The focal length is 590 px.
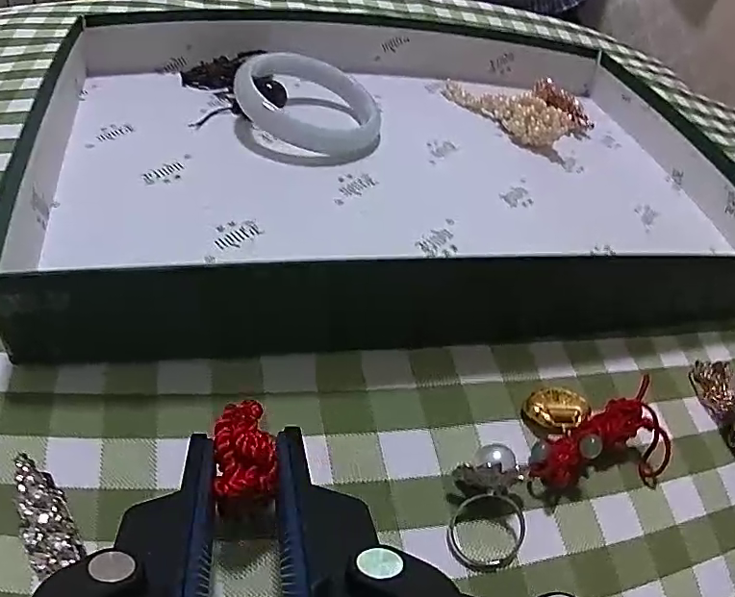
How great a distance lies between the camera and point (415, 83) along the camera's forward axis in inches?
12.82

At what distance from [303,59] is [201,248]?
132 millimetres

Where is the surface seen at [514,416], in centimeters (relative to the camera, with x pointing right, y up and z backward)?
(4.4, -3.4, -16.8)

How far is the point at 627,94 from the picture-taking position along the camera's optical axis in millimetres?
339

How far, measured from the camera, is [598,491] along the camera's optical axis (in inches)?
6.05

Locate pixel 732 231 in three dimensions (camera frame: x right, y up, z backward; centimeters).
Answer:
(19.9, 3.5, -27.2)

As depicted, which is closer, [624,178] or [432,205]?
[432,205]

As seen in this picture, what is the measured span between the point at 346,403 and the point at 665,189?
0.241 meters

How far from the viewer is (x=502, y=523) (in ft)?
0.464

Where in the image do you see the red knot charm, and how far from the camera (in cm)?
(241, 452), 11.5 cm

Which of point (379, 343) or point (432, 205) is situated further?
point (432, 205)

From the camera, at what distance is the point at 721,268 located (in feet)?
0.641

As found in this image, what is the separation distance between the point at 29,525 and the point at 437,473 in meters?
0.101

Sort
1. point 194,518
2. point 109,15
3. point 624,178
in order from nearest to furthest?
1. point 194,518
2. point 109,15
3. point 624,178

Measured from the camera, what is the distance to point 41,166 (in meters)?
0.183

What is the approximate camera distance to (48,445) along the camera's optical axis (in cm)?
13.0

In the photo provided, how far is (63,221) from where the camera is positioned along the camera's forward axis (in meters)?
0.188

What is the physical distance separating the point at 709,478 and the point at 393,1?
48.9 cm
